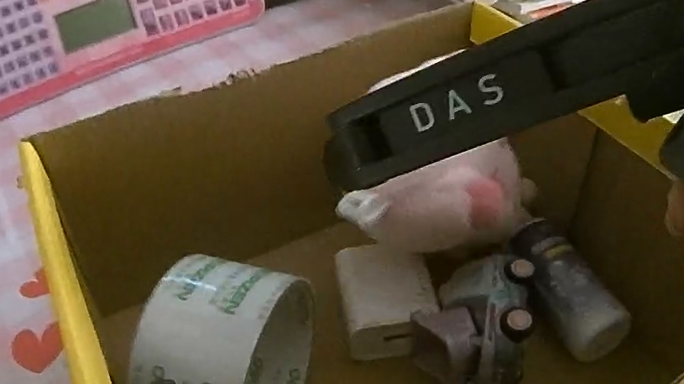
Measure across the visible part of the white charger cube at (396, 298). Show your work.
True span: about 4.2 cm
Edge pixels: (343, 307), (434, 292)
Span in pixels = sqrt((434 - 343)^2 + (307 - 292)^2) = 92 px
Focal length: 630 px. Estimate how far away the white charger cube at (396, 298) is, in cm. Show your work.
Depth = focal length * true span / span in pixels = 630 * 4.2 / 92 = 28.8 cm
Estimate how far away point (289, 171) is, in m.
0.319
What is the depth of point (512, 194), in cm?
29.5
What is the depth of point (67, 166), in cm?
25.5
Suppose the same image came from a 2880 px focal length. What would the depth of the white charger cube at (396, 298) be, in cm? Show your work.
Depth = focal length * true span / span in pixels = 2880 * 4.2 / 92 = 131.5 cm
